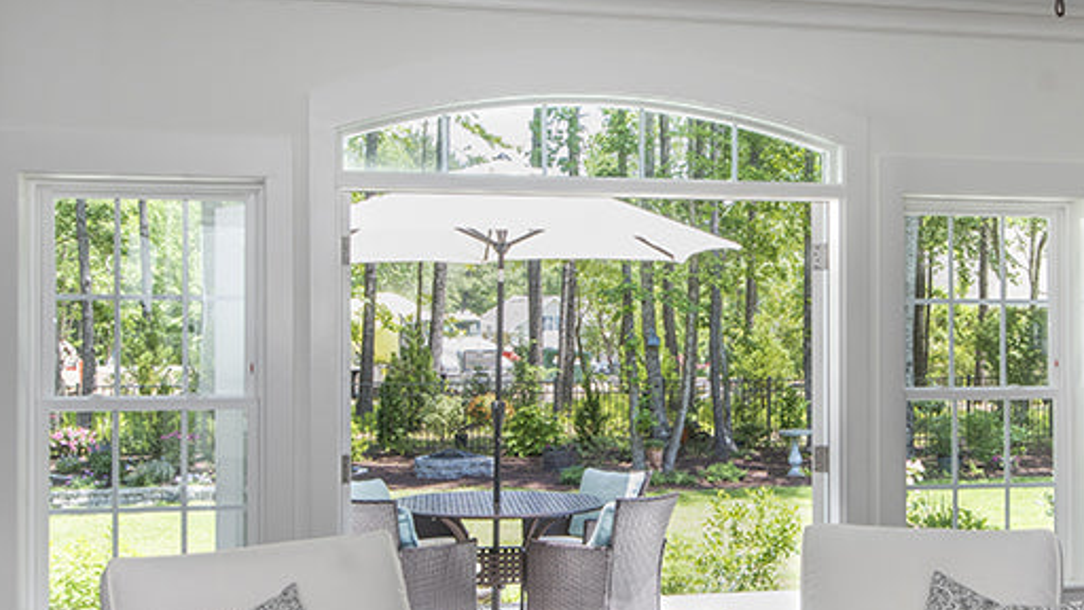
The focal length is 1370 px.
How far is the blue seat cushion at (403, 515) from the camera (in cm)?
682.4
